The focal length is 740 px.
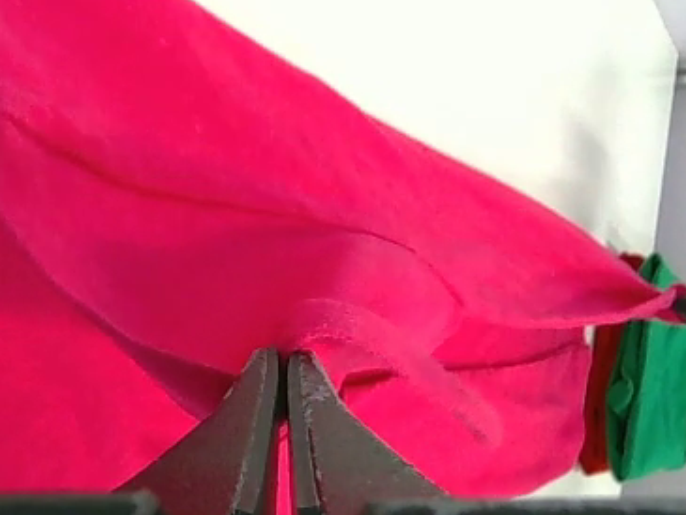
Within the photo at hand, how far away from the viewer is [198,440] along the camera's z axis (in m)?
0.094

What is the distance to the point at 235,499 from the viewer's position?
2.94 inches

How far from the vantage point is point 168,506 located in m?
0.071

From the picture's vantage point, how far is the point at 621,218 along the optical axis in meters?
0.785

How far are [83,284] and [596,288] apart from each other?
15.77 inches

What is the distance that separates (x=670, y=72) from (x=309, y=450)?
95.7cm

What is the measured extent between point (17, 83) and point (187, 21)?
0.069m

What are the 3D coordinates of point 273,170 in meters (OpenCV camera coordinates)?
(-0.026, -0.032, 0.276)

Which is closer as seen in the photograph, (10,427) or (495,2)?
(10,427)

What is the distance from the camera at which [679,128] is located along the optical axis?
1.009 m

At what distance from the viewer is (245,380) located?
0.397 feet

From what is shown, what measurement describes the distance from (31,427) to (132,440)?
40 millimetres

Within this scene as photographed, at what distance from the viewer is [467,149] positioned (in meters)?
0.454

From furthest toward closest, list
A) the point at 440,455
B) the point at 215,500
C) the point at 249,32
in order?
the point at 440,455 > the point at 249,32 > the point at 215,500

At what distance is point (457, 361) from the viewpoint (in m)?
0.457

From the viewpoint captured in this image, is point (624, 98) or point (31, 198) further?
point (624, 98)

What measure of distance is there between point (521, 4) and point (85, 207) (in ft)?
1.265

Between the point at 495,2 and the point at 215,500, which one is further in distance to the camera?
the point at 495,2

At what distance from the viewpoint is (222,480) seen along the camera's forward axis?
8.1cm

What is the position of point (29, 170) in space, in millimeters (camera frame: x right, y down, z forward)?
(-87, -24, 199)

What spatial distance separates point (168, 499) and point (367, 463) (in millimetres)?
25

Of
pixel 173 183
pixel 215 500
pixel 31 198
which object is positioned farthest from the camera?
pixel 173 183

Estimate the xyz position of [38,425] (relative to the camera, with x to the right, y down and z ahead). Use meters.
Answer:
(-0.091, 0.050, 0.213)
